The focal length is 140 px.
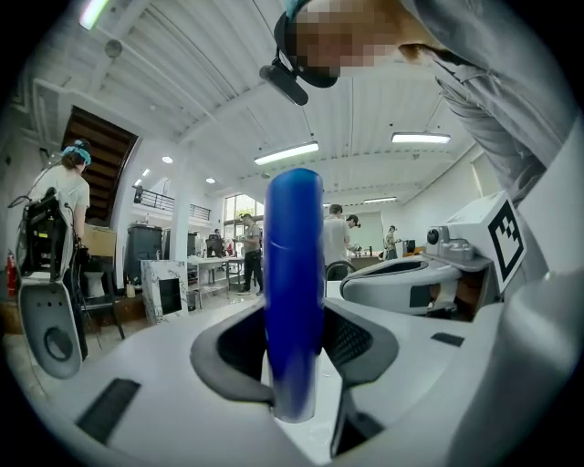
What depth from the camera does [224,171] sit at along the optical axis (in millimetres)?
2860

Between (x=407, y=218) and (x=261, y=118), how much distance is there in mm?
5555

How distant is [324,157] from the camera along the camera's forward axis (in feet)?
8.93

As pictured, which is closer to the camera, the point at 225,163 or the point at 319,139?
the point at 319,139

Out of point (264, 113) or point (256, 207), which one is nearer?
point (264, 113)

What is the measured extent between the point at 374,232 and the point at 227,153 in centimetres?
505.3

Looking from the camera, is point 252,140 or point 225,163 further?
point 225,163

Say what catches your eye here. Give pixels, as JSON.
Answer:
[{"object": "bottle", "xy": [294, 291]}]

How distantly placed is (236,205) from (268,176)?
127.56 inches

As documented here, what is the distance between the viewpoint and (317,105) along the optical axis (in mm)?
1501

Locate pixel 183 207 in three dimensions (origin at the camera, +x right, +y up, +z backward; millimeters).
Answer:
(-1749, 379, -1879)

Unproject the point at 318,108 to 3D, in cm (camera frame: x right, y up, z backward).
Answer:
(37.0, 174.5, -154.8)

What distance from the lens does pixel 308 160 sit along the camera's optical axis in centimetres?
282.4

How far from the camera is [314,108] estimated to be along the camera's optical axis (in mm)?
1546

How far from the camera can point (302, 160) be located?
286.9cm

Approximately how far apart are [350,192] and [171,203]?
8582 mm

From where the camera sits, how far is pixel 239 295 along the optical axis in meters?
2.52

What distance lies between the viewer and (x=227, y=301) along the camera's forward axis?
7.201 ft
